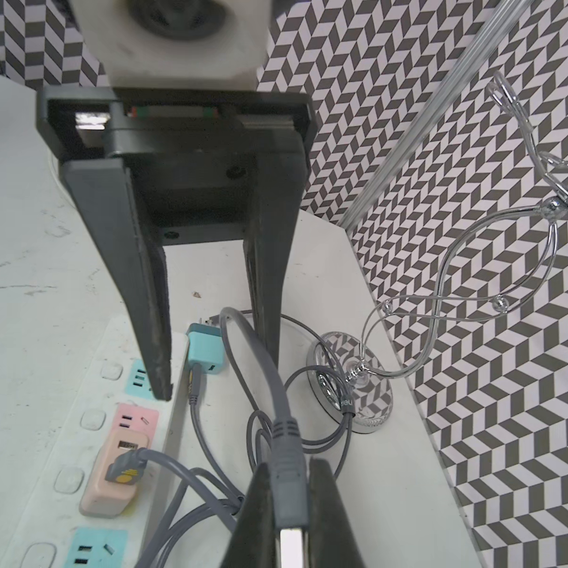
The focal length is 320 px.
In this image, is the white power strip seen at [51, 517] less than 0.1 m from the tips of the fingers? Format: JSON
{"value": false}
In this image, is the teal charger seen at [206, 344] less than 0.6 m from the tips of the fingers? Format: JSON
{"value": true}
